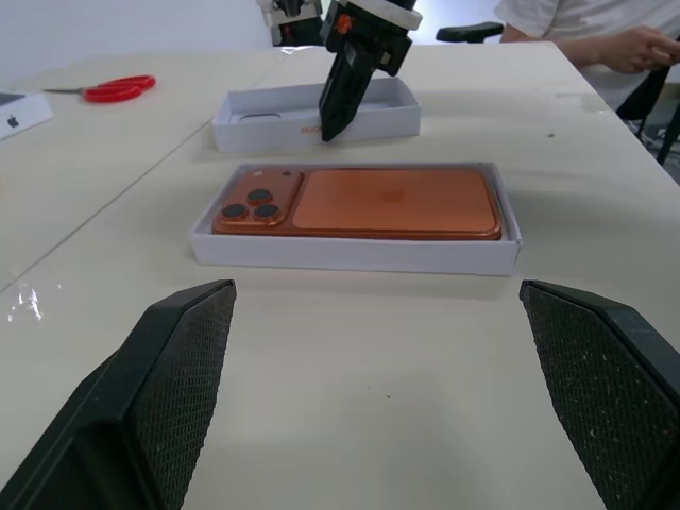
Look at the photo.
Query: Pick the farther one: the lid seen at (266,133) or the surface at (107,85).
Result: The surface at (107,85)
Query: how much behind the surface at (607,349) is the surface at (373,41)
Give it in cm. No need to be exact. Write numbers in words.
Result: Twenty-three centimetres
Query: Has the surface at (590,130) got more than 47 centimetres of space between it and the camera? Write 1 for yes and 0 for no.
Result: 0
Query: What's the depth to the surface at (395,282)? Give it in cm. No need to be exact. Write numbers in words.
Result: Twenty-two centimetres
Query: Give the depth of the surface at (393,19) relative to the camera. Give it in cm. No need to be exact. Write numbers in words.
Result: Twenty-nine centimetres
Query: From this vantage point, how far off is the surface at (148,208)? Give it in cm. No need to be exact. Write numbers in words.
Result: Thirty centimetres
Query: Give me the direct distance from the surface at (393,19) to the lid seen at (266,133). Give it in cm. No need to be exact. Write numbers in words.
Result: Fourteen centimetres
